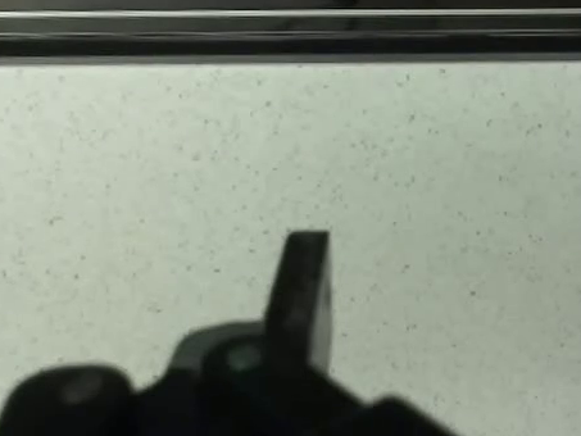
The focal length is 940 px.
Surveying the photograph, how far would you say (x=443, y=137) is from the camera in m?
0.433

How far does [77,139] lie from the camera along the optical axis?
1.490ft

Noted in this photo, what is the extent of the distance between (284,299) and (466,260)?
328 mm

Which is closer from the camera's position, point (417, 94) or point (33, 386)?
point (33, 386)

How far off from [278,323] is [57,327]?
0.375 meters

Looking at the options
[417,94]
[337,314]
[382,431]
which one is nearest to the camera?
[382,431]

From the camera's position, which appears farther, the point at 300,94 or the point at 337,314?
the point at 337,314

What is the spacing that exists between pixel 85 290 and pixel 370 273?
0.139 m

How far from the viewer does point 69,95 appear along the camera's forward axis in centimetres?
44.8

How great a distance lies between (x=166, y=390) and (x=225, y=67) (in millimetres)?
327

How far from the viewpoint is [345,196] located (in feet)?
1.468

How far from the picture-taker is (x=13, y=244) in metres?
0.474

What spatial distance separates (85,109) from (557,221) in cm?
22.8

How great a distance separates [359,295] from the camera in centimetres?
46.1

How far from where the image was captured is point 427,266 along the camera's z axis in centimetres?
45.3

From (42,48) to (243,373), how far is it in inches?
15.70

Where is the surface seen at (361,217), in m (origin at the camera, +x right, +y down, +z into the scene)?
(0.034, 0.000, 0.450)

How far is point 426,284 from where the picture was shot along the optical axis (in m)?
0.456

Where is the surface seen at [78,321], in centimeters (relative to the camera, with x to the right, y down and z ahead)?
(-10.2, 5.0, 48.2)

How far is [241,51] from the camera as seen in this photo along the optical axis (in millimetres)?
460

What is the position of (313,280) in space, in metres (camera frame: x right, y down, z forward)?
(0.004, 0.009, 0.138)

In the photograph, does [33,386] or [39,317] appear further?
[39,317]

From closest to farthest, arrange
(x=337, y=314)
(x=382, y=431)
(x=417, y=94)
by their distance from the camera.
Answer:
(x=382, y=431), (x=417, y=94), (x=337, y=314)
